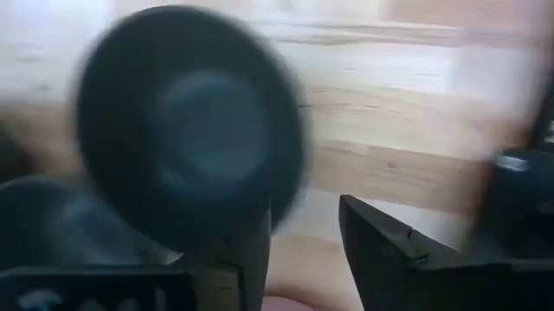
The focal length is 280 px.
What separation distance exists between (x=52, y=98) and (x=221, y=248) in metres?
0.293

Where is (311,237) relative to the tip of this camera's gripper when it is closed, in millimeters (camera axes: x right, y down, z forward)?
(19, 52, 138)

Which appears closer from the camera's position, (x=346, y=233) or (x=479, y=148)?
(x=346, y=233)

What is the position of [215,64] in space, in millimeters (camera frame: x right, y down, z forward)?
(-44, -65, 198)

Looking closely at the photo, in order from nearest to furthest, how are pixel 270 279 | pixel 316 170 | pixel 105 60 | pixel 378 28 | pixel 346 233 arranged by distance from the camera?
1. pixel 346 233
2. pixel 105 60
3. pixel 378 28
4. pixel 316 170
5. pixel 270 279

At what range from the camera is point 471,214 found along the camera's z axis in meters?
0.216

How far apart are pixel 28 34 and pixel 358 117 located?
0.989 ft

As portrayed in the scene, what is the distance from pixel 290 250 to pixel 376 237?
0.191m

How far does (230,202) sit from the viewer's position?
0.687ft

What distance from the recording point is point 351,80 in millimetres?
210

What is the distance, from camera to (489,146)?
202mm

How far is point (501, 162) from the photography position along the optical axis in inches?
7.62

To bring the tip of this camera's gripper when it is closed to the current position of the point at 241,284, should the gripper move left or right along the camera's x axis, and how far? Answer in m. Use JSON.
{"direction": "left", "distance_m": 0.018}

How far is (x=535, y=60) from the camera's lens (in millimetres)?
185

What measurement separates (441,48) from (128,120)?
226 mm

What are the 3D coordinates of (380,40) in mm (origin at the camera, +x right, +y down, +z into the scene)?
(73, -84, 200)

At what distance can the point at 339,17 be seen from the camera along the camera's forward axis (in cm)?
20.1

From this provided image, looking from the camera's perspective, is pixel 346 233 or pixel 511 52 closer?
pixel 346 233

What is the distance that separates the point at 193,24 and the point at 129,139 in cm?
9.4

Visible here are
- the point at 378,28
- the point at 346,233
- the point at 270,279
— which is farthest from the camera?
the point at 270,279

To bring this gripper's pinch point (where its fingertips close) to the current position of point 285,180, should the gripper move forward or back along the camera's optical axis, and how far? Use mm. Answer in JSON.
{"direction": "forward", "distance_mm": 81}

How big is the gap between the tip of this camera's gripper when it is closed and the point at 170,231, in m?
0.117

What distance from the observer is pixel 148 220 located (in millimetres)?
191

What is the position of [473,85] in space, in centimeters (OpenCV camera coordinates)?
(13.7, -5.0, 19.5)

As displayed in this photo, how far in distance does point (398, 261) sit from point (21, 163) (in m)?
0.345

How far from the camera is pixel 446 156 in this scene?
0.210m

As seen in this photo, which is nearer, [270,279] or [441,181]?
[441,181]
